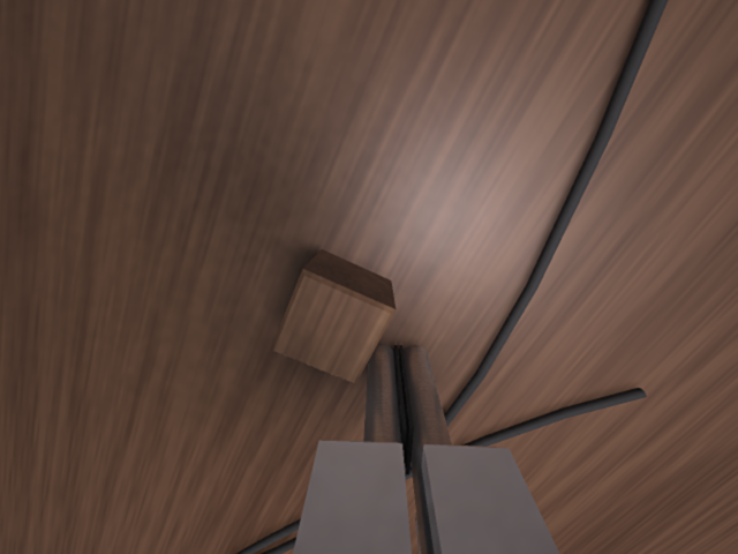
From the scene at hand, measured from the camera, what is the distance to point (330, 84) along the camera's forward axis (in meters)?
0.089

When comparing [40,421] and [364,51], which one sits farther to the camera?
[40,421]

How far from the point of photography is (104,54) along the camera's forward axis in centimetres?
8.8

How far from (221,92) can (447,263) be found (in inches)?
4.04

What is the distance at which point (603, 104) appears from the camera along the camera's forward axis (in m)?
0.088

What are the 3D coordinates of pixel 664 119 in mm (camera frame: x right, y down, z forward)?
(101, -54, 89)

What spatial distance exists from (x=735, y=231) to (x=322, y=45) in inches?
6.52

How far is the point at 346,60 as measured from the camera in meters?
0.087

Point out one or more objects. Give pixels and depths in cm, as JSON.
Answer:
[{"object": "cube", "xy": [336, 316], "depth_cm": 8.1}]

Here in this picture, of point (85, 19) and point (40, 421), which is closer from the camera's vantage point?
point (85, 19)

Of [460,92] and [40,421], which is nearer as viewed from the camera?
[460,92]

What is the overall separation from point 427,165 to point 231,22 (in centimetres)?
7.8

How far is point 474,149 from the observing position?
0.307 ft

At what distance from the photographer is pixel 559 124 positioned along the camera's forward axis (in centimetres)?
9.0

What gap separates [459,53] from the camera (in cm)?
8.5

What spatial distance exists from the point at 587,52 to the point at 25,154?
20.1 cm

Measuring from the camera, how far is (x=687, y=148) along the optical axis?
0.301ft

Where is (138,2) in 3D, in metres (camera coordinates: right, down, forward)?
(-0.073, -0.087, 0.083)
